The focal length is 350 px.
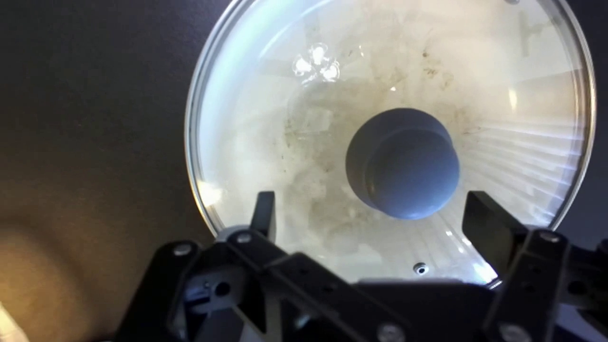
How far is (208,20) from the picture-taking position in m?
0.279

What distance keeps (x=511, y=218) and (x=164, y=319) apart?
0.122m

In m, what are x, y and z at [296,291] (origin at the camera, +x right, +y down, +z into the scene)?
(-0.002, 0.029, 0.085)

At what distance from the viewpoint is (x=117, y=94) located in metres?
0.294

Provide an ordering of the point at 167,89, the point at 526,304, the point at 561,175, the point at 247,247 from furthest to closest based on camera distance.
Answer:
the point at 167,89, the point at 561,175, the point at 247,247, the point at 526,304

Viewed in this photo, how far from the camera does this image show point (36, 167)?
0.313m

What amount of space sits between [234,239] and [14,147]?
1.014ft

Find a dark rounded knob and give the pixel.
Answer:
(413, 171)

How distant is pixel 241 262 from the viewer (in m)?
0.106

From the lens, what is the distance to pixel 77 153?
0.308 meters

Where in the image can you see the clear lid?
(265, 156)

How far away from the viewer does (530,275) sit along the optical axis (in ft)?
0.297

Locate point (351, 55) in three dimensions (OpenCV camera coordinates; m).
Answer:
(0.036, -0.092, 0.274)

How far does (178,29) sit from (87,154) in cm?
13.7

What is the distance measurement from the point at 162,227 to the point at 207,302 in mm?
235

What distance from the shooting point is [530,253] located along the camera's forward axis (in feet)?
0.343

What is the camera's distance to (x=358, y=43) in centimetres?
27.2

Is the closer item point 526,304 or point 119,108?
point 526,304

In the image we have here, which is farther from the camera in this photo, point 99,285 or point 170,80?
point 99,285
